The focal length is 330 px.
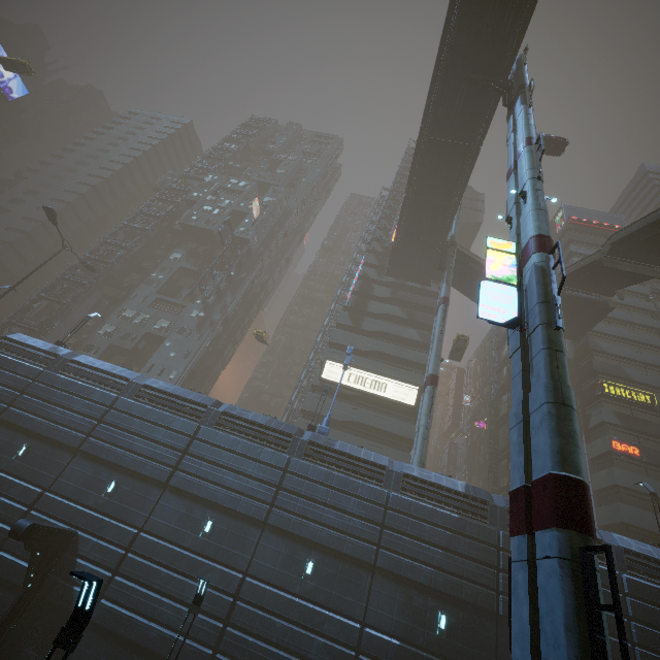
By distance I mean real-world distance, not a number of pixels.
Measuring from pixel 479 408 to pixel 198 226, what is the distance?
1998 inches

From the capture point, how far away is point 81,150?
69.5 metres

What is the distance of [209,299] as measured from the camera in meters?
45.8

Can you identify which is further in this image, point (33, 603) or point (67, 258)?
point (67, 258)

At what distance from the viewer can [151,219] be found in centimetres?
5203

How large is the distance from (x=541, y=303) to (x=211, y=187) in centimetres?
5941

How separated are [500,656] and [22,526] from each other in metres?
21.7

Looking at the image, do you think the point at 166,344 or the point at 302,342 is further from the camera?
the point at 302,342

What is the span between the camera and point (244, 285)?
4791 centimetres

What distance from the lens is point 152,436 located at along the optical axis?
19969 millimetres

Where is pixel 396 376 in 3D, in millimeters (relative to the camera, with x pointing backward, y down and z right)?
(-36406, 5177, 7338)

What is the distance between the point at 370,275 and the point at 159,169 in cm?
6060

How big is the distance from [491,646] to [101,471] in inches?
855

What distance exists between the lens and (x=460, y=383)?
201 feet

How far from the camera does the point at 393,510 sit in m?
18.2

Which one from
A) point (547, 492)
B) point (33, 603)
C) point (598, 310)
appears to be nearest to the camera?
point (547, 492)

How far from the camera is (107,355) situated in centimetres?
4100

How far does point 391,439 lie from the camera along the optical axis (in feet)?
110

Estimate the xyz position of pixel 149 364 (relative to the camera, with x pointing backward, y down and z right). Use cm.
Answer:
(-3919, 410, -2149)

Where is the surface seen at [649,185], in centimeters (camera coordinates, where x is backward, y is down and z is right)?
(-7138, -3134, 6903)

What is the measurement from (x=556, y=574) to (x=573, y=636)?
88cm

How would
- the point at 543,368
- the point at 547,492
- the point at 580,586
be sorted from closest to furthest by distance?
the point at 580,586
the point at 547,492
the point at 543,368

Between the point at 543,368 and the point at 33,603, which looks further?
the point at 33,603
